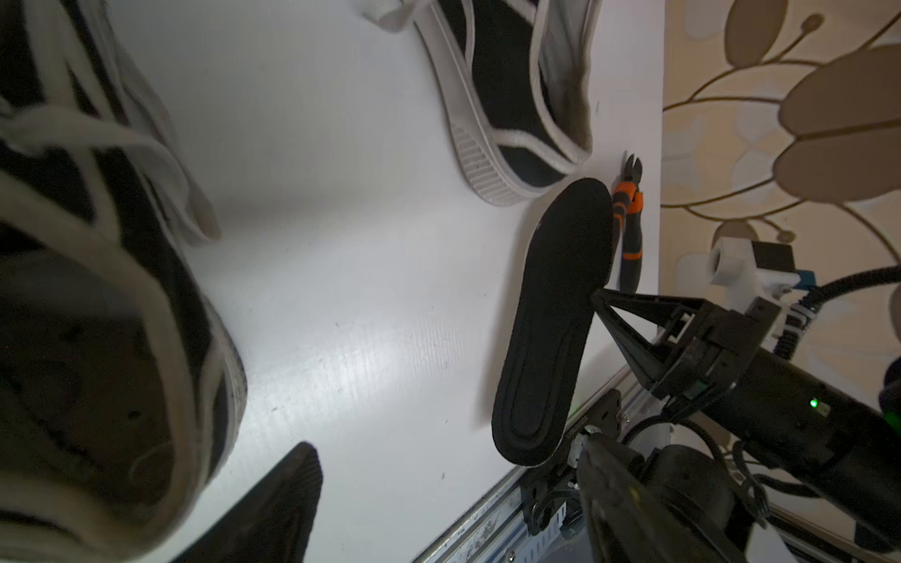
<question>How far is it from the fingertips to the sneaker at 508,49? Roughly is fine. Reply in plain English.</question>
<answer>The distance separating the sneaker at 508,49 from the fingertips is 18 centimetres.</answer>
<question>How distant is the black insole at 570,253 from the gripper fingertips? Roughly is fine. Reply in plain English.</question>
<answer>The black insole sits 23 centimetres from the gripper's fingertips.</answer>
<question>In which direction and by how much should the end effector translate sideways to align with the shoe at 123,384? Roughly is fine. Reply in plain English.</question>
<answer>To be in line with the shoe at 123,384, the fingertips should slide 13 centimetres to the left.</answer>
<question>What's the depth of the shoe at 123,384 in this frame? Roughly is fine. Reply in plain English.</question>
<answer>The range from the camera to the shoe at 123,384 is 12 centimetres.</answer>
